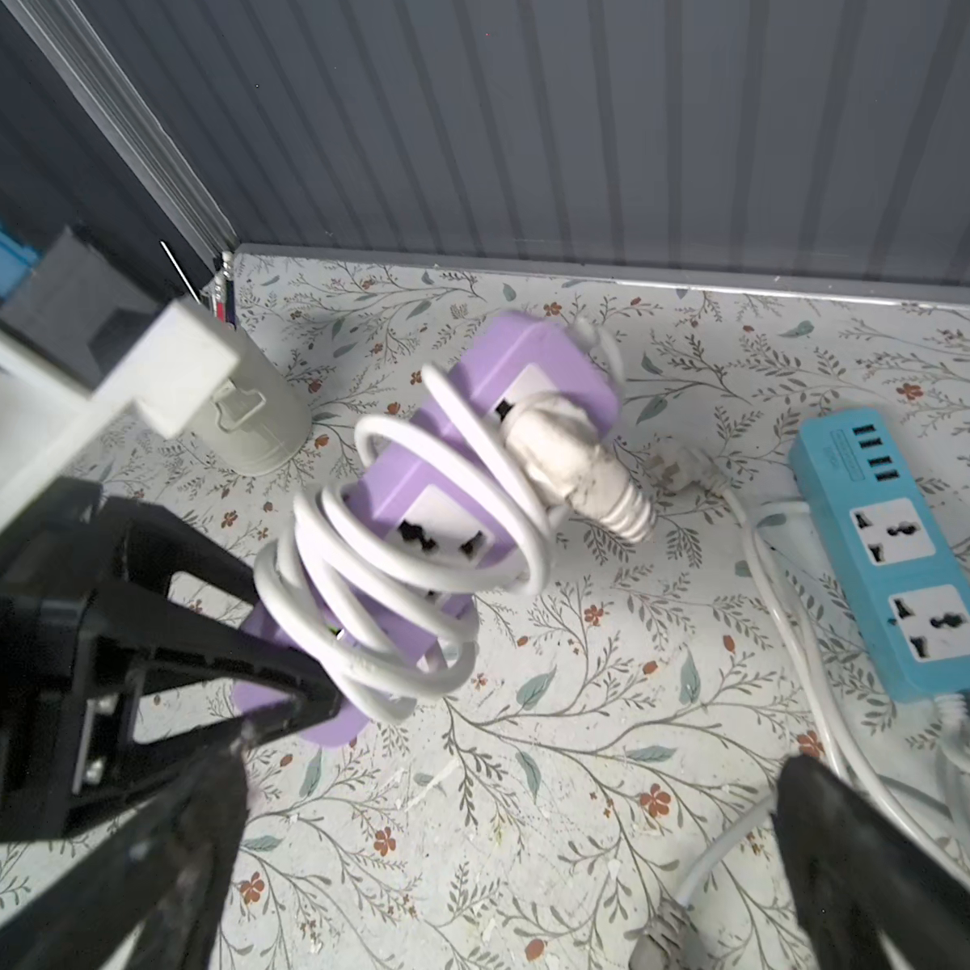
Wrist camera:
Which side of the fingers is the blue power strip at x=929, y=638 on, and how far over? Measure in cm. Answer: Right 21.4 cm
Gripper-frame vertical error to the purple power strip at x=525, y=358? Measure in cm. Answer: Up 4.2 cm
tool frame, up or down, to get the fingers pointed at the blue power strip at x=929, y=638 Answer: Down
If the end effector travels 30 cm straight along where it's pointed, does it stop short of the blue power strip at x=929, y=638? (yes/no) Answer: No
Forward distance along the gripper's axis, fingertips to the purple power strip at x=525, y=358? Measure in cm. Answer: 10.8 cm
